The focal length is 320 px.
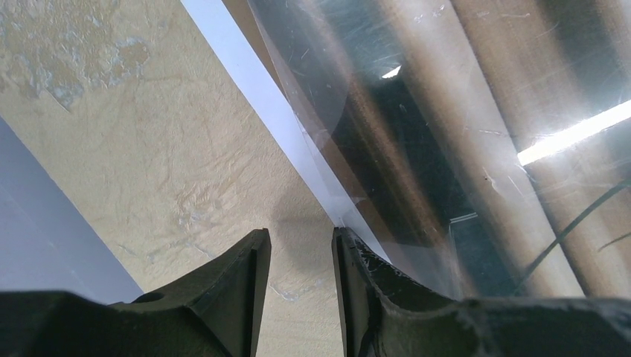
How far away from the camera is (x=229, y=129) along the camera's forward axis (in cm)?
14.7

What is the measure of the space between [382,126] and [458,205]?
0.146ft

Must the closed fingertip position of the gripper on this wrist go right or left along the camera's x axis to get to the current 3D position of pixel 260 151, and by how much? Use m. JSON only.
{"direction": "left", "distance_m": 0.020}

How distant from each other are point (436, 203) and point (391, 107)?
0.143ft

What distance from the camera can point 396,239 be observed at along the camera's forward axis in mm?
144

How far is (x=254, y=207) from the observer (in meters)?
0.16

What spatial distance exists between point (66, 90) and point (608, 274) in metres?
0.26

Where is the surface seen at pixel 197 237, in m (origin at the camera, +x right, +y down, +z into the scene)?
(-0.070, 0.032, 0.182)

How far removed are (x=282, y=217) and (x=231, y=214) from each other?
2.9 cm

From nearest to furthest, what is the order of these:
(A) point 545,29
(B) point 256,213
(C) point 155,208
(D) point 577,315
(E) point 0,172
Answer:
(D) point 577,315, (A) point 545,29, (B) point 256,213, (C) point 155,208, (E) point 0,172

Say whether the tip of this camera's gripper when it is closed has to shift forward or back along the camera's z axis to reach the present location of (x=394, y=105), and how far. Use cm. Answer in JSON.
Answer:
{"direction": "back", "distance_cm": 2.7}

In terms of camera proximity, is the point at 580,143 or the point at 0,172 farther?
the point at 0,172

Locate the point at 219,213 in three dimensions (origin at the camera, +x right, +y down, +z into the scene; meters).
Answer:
(-0.053, 0.017, 0.170)

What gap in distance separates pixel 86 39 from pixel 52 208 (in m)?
0.13

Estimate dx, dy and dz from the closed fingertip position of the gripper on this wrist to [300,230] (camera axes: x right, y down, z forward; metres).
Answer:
(-0.002, -0.001, 0.010)

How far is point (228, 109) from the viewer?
0.14 m

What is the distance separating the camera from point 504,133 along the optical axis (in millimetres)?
113

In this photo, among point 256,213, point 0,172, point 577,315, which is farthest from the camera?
point 0,172

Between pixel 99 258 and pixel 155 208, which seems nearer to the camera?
pixel 155 208

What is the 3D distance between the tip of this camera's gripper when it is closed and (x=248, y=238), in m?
0.03

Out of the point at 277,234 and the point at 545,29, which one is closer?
the point at 545,29

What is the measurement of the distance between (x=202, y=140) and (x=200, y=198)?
33 millimetres

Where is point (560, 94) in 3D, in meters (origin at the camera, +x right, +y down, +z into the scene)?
(0.078, -0.028, 0.103)

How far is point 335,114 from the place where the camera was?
0.424 feet

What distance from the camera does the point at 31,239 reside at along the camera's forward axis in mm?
226

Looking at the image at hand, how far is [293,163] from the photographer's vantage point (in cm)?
14.4

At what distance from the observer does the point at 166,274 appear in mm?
205
